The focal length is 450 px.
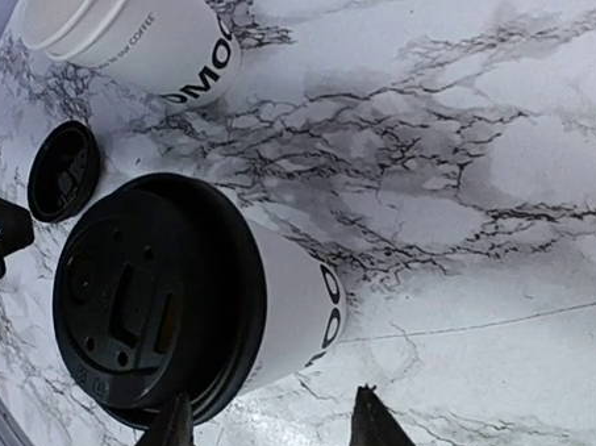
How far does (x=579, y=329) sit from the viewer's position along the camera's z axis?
172 millimetres

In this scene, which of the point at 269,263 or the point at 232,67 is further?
the point at 232,67

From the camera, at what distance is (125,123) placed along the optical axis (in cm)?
33.8

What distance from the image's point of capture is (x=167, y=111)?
1.037 feet

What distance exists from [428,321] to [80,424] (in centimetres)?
27.3

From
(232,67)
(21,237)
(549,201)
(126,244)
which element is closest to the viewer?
(126,244)

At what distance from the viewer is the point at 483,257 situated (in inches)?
7.83

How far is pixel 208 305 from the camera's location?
0.124 m

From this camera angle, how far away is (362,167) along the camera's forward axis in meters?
0.236

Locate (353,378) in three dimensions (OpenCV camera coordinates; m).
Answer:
(0.028, 0.077, 0.218)

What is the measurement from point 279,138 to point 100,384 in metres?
0.177

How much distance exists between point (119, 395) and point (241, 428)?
13.6 cm

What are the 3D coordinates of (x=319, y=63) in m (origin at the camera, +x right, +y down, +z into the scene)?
(0.013, -0.095, 0.261)

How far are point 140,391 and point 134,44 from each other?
17.6 centimetres

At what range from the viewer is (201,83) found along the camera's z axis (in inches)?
10.62

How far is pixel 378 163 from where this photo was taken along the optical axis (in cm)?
23.2

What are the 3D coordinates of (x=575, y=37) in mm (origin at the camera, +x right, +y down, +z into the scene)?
(144, -91, 190)

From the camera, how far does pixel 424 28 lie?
23.2 centimetres

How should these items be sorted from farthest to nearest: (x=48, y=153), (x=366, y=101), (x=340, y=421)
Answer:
1. (x=48, y=153)
2. (x=366, y=101)
3. (x=340, y=421)

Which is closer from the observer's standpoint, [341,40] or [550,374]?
[550,374]

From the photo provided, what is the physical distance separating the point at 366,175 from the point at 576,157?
0.108m

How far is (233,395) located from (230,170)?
0.569ft

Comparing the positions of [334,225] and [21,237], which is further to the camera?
[334,225]
